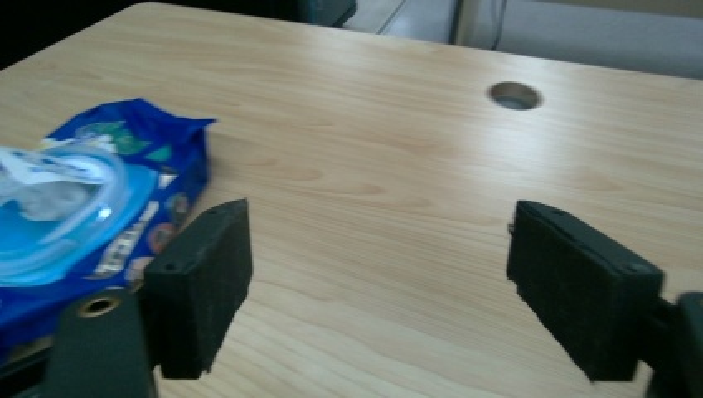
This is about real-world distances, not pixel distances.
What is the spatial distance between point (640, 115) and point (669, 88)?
0.062m

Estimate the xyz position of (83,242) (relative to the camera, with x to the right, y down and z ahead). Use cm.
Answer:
(-16.0, 2.6, 21.4)

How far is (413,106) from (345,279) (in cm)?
19.0

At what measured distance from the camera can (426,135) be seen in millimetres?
312

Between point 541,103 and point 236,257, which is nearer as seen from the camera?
point 236,257

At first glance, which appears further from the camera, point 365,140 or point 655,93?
point 655,93

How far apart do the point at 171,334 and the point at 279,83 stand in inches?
13.52

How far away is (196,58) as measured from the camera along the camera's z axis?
0.417 metres

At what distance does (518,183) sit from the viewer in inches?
10.67

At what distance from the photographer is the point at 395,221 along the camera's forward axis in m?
0.251

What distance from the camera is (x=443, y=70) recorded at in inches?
15.08

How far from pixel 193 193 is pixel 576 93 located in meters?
0.356

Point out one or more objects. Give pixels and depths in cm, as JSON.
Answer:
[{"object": "pack", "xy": [92, 216], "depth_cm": 22.5}]

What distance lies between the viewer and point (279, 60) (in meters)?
0.407

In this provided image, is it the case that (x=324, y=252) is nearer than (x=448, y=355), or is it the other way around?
(x=448, y=355)

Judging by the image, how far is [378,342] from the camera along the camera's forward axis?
0.645 feet

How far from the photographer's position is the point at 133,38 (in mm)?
457

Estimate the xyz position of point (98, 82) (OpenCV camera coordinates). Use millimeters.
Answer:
(-275, -128, 390)
